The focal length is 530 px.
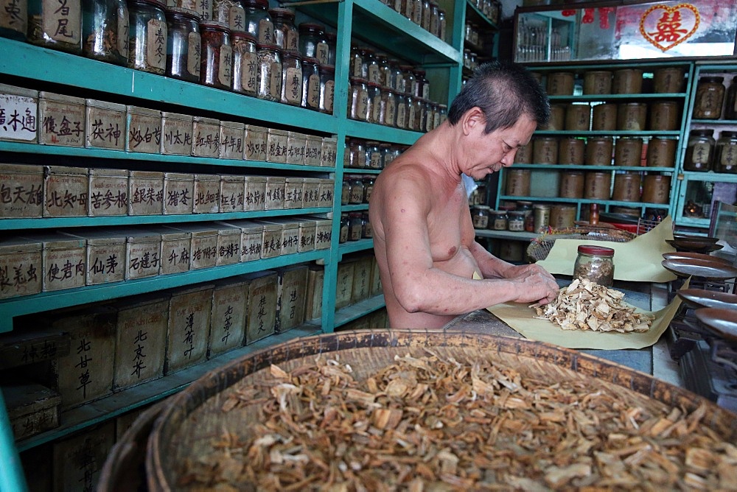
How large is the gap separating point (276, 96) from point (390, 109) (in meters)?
1.17

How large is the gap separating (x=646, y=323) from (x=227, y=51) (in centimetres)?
172

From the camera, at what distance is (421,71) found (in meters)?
3.68

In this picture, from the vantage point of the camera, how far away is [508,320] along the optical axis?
1.55 meters

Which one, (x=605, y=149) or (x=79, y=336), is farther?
(x=605, y=149)

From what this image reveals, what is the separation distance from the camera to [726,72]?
15.8 ft

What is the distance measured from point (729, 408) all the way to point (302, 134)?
2108 mm

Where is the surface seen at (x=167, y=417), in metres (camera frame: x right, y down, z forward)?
(-0.25, 0.21, 0.66)

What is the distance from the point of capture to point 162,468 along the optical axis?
1.88 feet

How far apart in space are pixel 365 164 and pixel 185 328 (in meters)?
1.56

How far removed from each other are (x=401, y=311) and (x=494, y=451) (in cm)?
98

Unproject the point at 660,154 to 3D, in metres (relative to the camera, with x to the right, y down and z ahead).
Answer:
(2.62, -0.82, 4.79)

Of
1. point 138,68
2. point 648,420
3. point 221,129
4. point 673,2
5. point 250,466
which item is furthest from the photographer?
point 673,2

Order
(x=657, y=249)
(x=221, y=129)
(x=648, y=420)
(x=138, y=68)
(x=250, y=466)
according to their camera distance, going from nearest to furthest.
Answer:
(x=250, y=466)
(x=648, y=420)
(x=138, y=68)
(x=221, y=129)
(x=657, y=249)

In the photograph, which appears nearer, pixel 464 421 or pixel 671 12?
pixel 464 421

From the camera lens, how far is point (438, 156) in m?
1.80

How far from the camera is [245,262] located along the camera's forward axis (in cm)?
236

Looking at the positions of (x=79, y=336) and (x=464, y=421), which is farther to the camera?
(x=79, y=336)

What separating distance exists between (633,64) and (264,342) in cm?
421

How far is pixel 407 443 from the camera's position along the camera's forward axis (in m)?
0.76

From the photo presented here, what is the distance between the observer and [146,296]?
2068 mm

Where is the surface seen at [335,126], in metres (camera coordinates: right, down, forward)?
(-0.17, -0.63, 2.83)

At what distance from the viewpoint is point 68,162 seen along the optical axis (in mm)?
2137
